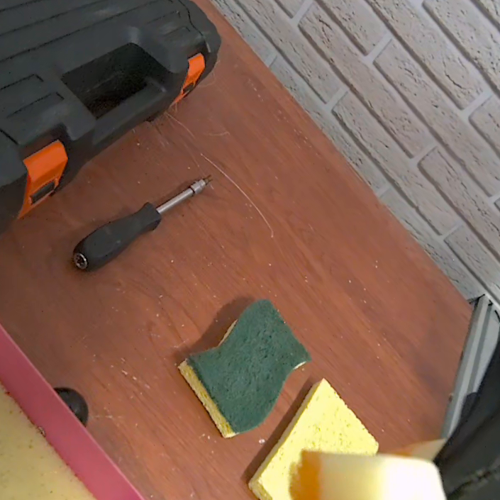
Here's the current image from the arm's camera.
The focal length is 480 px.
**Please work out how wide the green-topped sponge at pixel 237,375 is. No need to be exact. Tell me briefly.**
I'd estimate 6 cm.

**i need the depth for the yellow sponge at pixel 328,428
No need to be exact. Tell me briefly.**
Depth: 41 cm.

